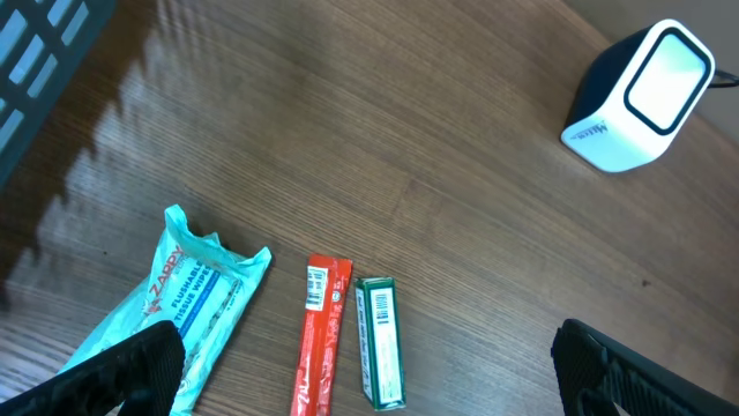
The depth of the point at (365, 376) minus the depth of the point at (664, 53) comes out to -5.7 cm.
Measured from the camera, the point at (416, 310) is 32.7 cm away.
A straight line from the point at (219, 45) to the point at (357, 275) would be 21.4 cm long.
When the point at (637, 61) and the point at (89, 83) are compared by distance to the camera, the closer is the point at (89, 83).
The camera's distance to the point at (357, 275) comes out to 31.2 cm.
